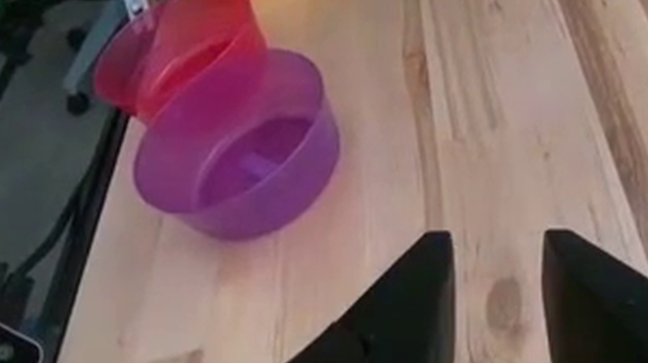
- proximity winner the point at x=14, y=244 vs the point at x=125, y=183: point at x=125, y=183
- farthest of the point at x=357, y=231 and the point at x=77, y=316: point at x=77, y=316
- depth at the point at x=148, y=242 (centimeters): 45
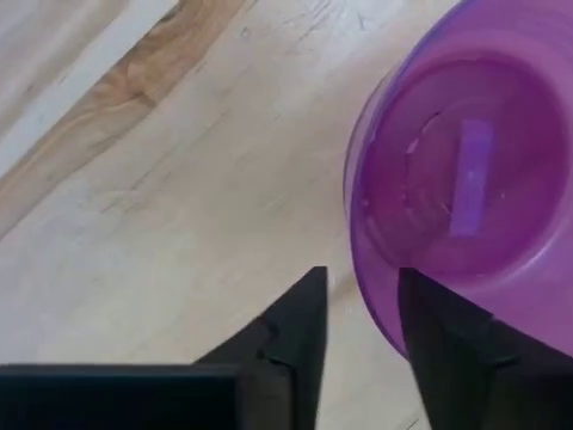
- proximity winner the point at x=476, y=329 vs the point at x=457, y=109: point at x=476, y=329
- depth at the point at x=407, y=131 (centimeters): 13
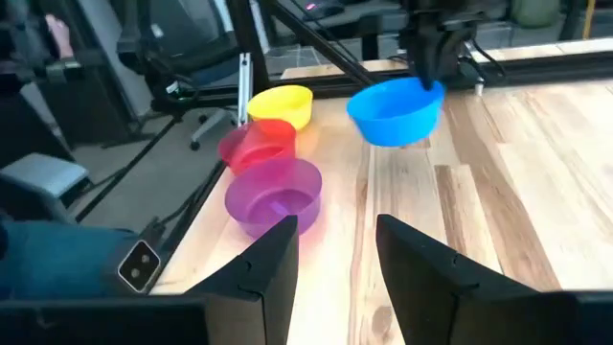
- proximity winner the point at x=440, y=140 vs the point at x=406, y=286: point at x=406, y=286
- depth at the point at x=579, y=78 (centimeters): 54
